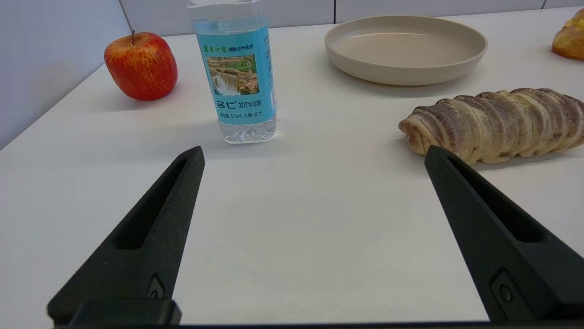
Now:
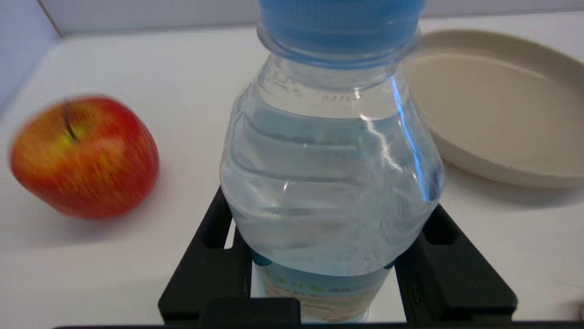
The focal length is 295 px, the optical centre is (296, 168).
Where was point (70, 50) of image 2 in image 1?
hidden
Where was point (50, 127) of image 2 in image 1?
[124, 42]
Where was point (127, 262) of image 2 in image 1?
[153, 115]
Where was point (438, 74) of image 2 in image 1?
[376, 40]
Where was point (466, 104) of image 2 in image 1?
[390, 53]
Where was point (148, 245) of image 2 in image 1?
[165, 110]
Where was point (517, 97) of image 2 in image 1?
[431, 48]
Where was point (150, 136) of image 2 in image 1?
[173, 55]
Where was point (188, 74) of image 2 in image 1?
hidden
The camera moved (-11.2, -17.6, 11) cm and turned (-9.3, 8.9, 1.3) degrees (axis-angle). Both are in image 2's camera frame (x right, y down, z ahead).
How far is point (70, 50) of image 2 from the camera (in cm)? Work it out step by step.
Same point in image 1: hidden, so can't triangulate
Depth by eye ~ 36.3 cm
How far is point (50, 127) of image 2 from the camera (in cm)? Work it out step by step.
Same point in image 1: (124, 42)
Lens distortion: small
With the camera's turn undone = (124, 42) rotated by (9.3, -8.9, -1.3) degrees = (30, -34)
Parallax in y = -34 - 127 = -161 px
Pixels from centre = -34 - 168 = -202 px
Depth = (focal length * move down - pixels from centre * move ahead) / parallax = (295 * (-17.6) - (-202) * 11) / (-161) = (-5192 - (-2222)) / (-161) = -2970 / (-161) = 18.4 cm
